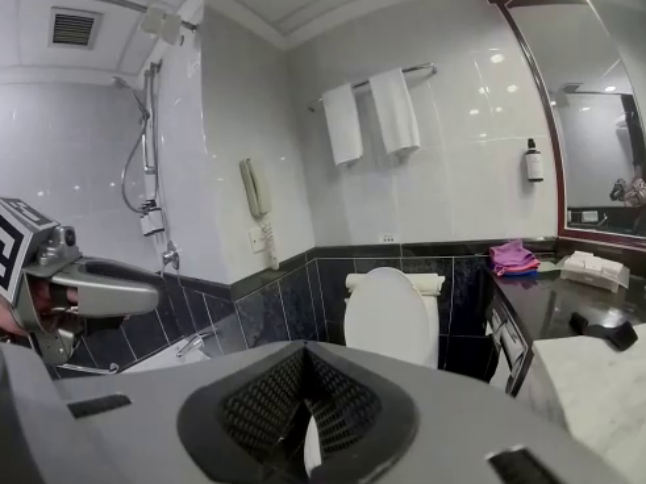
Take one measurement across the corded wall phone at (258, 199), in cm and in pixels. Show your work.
True span ≈ 42.1 cm
Opposite edges: (249, 159), (276, 269)
Span in the image = √((276 - 249)² + (269 - 159)²) = 113 px
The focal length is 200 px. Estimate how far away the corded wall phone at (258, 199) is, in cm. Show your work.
Distance = focal length · true span / span in the image = 200 · 42.1 / 113 = 74.5 cm
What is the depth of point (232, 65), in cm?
63.4
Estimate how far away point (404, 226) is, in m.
0.825
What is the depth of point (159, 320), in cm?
101.8
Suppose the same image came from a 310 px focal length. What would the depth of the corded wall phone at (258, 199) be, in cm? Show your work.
Distance = focal length · true span / span in the image = 310 · 42.1 / 113 = 115.5 cm
